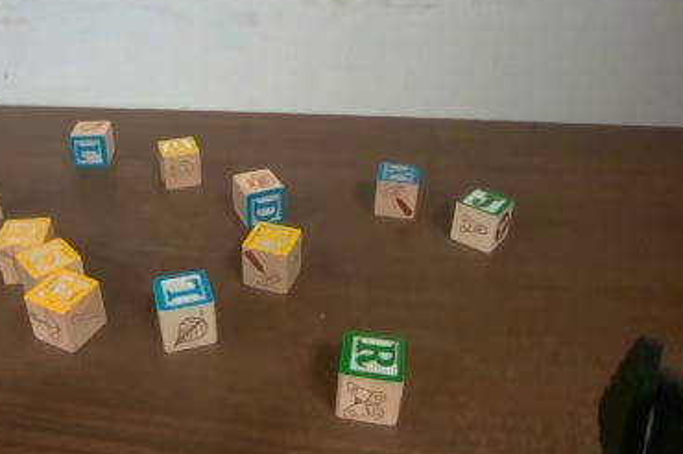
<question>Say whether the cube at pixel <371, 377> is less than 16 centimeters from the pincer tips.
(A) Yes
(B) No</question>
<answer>(B) No</answer>
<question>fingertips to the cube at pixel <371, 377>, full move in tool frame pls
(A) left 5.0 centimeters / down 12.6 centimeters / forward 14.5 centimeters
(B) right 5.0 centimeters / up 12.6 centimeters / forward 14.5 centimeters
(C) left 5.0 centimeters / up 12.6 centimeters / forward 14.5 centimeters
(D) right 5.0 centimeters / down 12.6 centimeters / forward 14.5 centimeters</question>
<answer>(D) right 5.0 centimeters / down 12.6 centimeters / forward 14.5 centimeters</answer>
